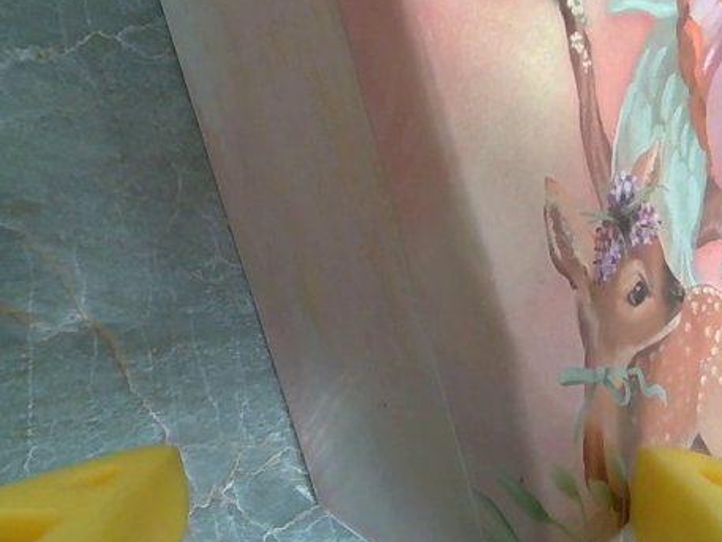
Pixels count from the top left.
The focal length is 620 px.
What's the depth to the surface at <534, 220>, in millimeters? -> 78 millimeters
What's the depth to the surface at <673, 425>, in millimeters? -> 96 millimeters
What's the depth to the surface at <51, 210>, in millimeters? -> 128 millimeters
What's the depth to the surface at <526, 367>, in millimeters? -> 78 millimeters
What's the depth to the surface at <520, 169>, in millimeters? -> 77 millimeters
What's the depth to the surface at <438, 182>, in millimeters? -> 74 millimeters
